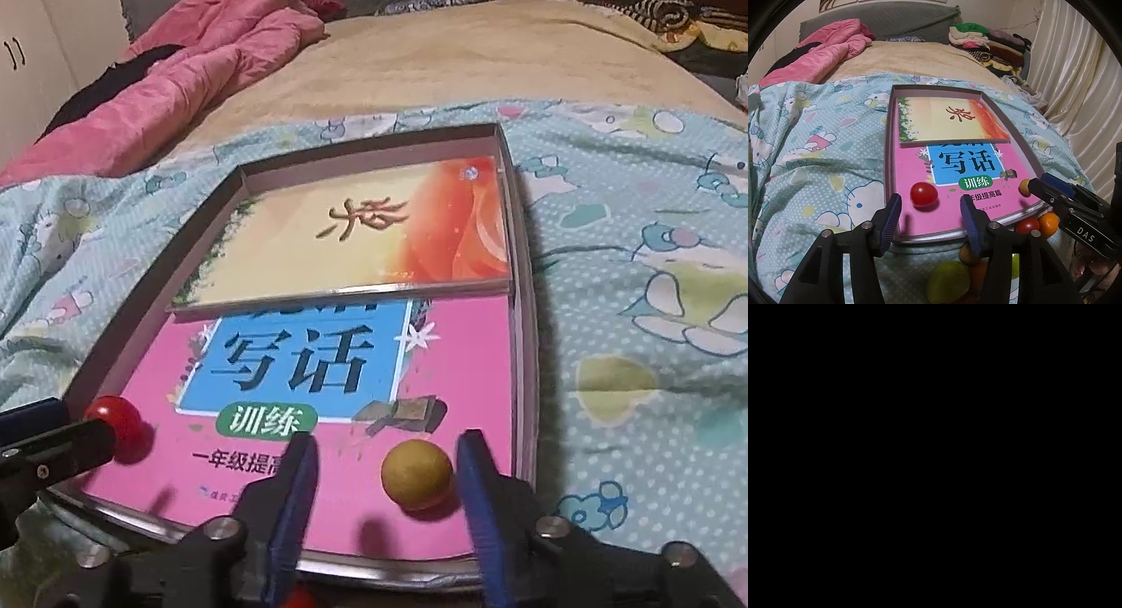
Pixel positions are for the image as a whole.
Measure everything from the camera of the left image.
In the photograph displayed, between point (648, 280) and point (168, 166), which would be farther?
point (168, 166)

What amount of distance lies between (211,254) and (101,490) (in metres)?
0.177

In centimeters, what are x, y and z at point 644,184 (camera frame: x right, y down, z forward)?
(18.4, -8.6, 25.6)

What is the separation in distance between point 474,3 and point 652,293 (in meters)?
1.648

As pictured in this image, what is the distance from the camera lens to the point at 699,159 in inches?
9.80

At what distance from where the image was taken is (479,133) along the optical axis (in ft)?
1.021

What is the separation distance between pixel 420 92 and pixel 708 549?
538 millimetres

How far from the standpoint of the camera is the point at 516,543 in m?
0.068

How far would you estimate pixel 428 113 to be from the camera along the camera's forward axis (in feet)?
1.369

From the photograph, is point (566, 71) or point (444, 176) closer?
point (444, 176)

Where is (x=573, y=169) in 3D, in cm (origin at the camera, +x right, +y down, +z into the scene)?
(14.3, -9.9, 28.7)

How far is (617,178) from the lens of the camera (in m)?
0.267

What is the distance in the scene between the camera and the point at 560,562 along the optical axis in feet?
0.195

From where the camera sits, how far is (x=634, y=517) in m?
0.119

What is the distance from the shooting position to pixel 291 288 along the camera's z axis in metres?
0.241

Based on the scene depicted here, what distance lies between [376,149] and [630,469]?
0.285 meters

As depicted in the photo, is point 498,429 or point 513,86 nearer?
point 498,429
